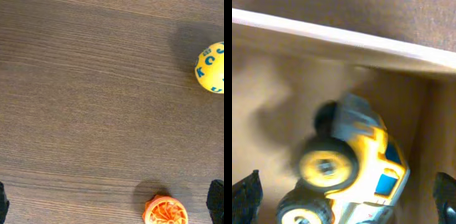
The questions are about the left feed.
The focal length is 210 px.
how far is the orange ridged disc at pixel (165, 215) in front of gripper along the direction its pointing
10.1 centimeters or so.
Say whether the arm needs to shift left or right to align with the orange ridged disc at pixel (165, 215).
Pretty sure it's right.
